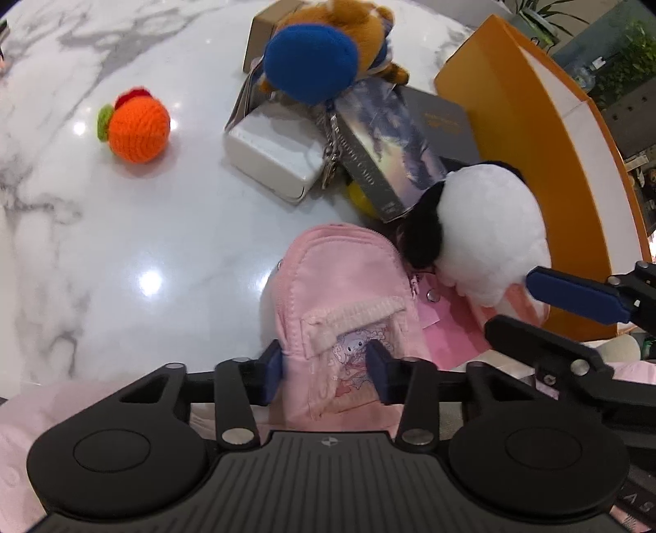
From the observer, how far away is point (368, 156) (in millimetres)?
156

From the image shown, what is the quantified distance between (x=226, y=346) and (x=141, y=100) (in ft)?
0.503

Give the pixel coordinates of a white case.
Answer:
(271, 152)

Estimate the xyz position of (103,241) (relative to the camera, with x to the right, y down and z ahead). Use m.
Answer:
(-0.133, -0.019, 0.144)

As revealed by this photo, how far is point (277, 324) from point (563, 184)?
192mm

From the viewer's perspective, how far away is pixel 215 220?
6.72 inches

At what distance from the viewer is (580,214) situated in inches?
5.41

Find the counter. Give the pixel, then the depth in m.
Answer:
(123,246), 0.148 m

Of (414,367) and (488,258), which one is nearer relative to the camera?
(414,367)

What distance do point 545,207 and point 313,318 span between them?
0.168 meters

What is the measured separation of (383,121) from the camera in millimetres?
164

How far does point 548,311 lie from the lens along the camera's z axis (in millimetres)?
148

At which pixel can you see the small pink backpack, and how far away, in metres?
(343,302), 0.142 metres

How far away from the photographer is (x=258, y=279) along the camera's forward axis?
172 millimetres

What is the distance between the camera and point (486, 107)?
0.207 meters

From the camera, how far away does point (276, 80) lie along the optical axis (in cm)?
12.6

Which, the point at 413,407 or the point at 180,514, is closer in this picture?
the point at 180,514

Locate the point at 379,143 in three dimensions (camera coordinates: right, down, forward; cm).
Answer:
(2.8, -7.3, 15.9)

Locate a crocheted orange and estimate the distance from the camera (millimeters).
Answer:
(137, 125), 131 millimeters

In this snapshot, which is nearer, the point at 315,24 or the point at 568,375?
the point at 568,375

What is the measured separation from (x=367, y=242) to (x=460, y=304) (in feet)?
0.263
